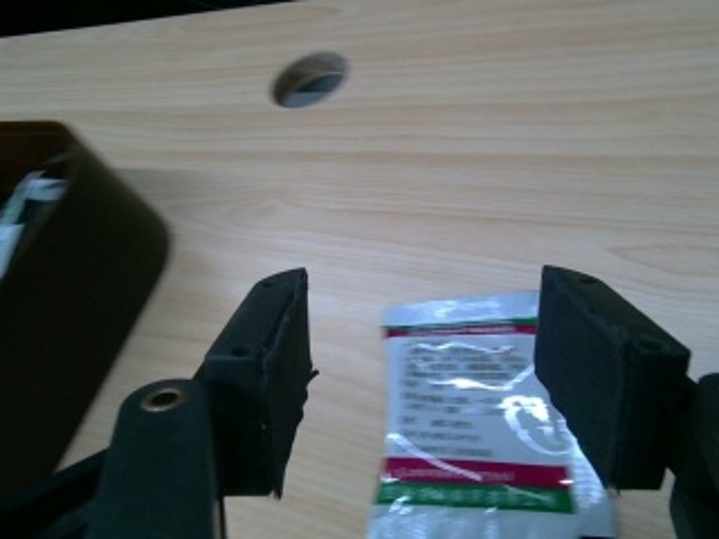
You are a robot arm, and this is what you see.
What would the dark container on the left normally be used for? Holding small items
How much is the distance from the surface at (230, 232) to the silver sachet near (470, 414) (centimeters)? around 15cm
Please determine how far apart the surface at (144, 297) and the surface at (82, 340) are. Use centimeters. around 4cm
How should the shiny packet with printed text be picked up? Gently, by its edges
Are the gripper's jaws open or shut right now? The gripper is open, with a wide gap between its jaws.
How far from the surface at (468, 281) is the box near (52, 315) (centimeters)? around 16cm
